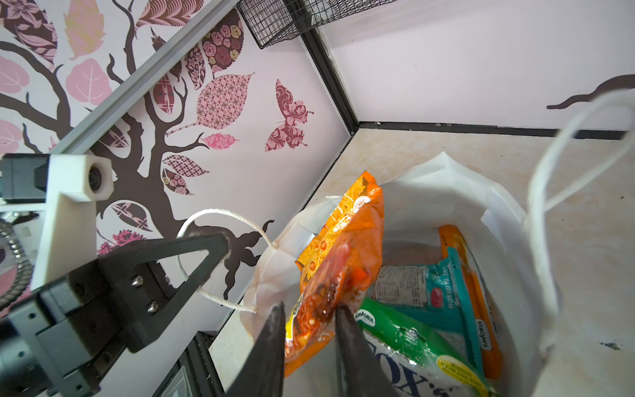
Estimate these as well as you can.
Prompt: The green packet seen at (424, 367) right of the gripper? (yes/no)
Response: Yes

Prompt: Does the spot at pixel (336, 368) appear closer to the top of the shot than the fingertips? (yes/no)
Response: No.

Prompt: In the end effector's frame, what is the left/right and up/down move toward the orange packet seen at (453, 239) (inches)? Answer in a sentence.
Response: In the gripper frame, pointing the fingers straight at the orange packet seen at (453, 239) calls for a shift of 6.6 in right and 3.0 in down.

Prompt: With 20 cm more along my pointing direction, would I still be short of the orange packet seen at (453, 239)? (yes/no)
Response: No

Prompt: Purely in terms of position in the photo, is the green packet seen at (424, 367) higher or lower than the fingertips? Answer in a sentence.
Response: The green packet seen at (424, 367) is lower in the photo.

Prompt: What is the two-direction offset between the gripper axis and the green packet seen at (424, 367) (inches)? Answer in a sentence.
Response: To line the gripper up with the green packet seen at (424, 367) in its own frame, it should move 3.4 in right and 3.7 in down.

